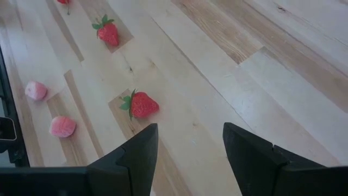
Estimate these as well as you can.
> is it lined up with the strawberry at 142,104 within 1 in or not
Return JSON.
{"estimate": false}
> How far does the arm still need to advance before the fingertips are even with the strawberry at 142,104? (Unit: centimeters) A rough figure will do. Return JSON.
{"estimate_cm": 11}
